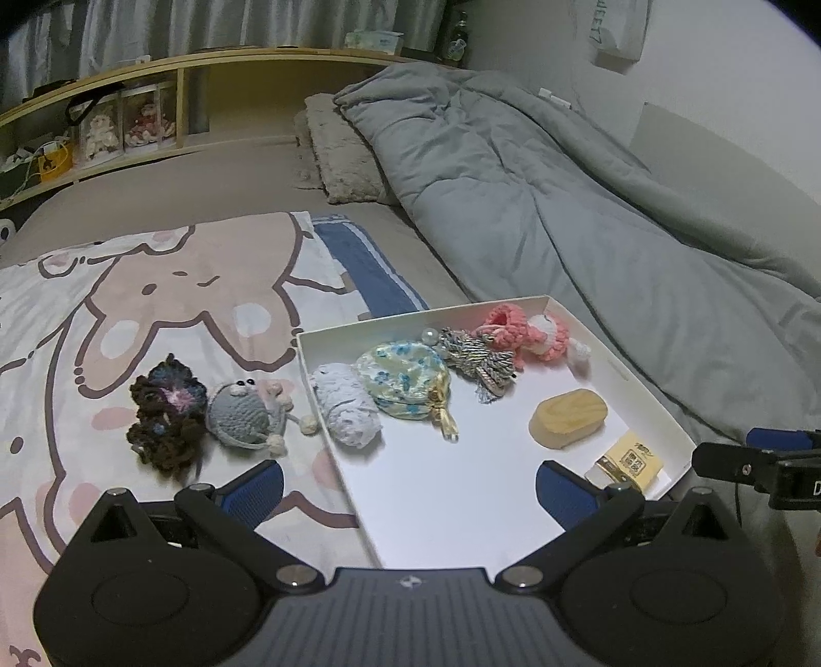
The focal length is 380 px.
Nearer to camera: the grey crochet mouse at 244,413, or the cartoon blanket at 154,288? grey crochet mouse
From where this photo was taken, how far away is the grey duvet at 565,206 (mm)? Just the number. 500
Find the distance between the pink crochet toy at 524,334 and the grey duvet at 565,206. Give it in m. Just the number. 0.267
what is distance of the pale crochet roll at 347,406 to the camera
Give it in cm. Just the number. 28.9
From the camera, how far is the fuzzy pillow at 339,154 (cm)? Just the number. 71.6
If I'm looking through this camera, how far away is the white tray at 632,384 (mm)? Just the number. 363
